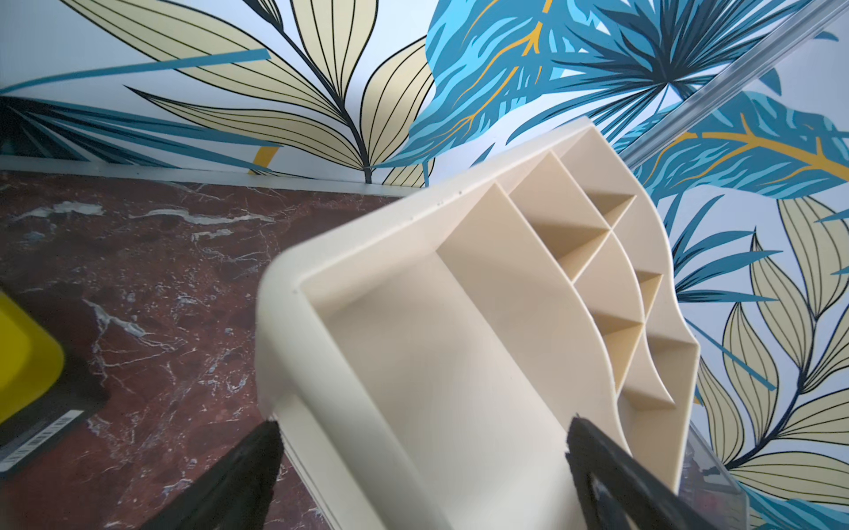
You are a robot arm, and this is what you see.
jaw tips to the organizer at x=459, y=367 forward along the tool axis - 0.04 metres.
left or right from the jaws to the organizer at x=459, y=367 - Right.
